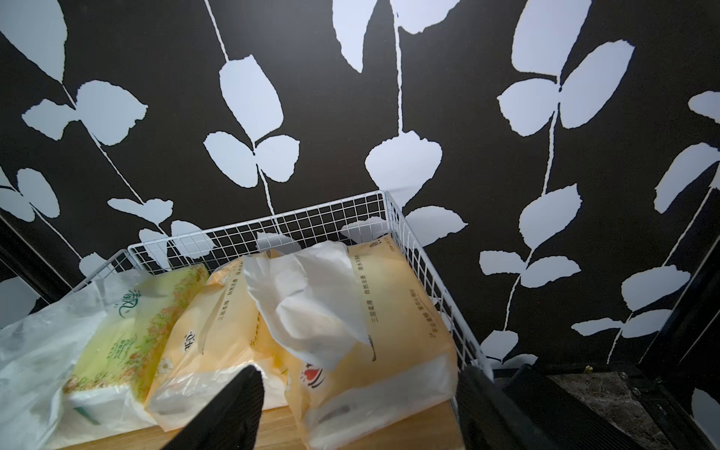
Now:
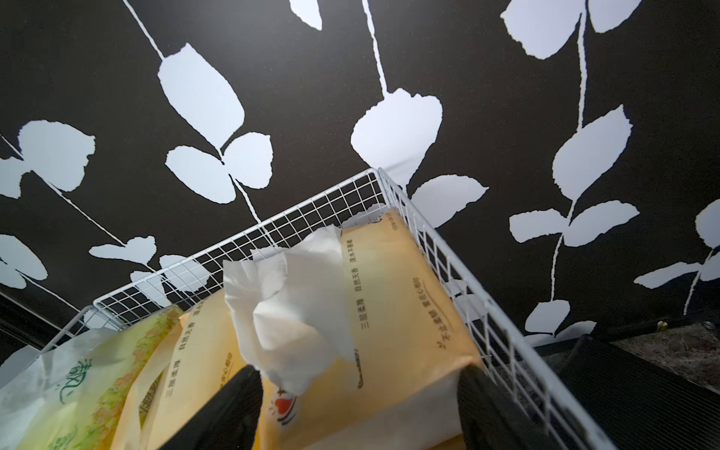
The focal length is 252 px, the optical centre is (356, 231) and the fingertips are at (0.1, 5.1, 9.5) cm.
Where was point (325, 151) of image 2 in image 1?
[342, 164]
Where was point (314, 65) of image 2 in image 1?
[349, 97]
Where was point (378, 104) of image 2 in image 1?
[393, 138]
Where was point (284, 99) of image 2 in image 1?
[319, 116]
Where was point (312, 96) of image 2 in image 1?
[341, 119]
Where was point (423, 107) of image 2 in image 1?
[427, 149]
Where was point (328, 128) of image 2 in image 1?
[348, 147]
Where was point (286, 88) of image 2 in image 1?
[322, 108]
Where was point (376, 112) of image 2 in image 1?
[390, 144]
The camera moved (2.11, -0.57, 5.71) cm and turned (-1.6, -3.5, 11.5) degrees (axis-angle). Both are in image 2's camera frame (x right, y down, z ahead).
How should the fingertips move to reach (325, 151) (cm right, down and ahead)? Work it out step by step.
Match in image 1: (342, 164)
Lens distortion: small, but non-square pixels can throw off triangulation
Depth ≈ 30.3 cm
Right of the camera ≈ -3.7 cm
Down from the camera ≈ -9.0 cm
From the fingertips = (right, down, depth) − fingertips = (-3.7, -9.0, 30.3) − (0.1, 5.1, 9.5) = (-3.8, -14.1, 20.8) cm
Would the fingertips close on that exact spot? no
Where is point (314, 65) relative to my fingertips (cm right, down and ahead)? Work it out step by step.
Match in image 1: (349, 97)
Lens distortion: small
Corrected for the turn = (349, 97) rotated by (1.6, 3.5, -11.5) degrees = (337, 91)
Parallax in y = 91 − 65 = 26 px
Pixels from centre = 91 − 231 = -140 px
Depth = (focal length × move down − pixels from centre × move ahead) / parallax = (252 × (-0.57) − (-140) × 5.71) / 26 = (-143.64 − (-799.4)) / 26 = 655.76 / 26 = 25.2 cm
Right of the camera ≈ -4.2 cm
Down from the camera ≈ -15.5 cm
From the fingertips = (right, down, depth) − fingertips = (-4.2, -15.5, 25.2) − (0.1, 5.1, 9.5) = (-4.3, -20.6, 15.7) cm
Would the fingertips close on that exact spot? no
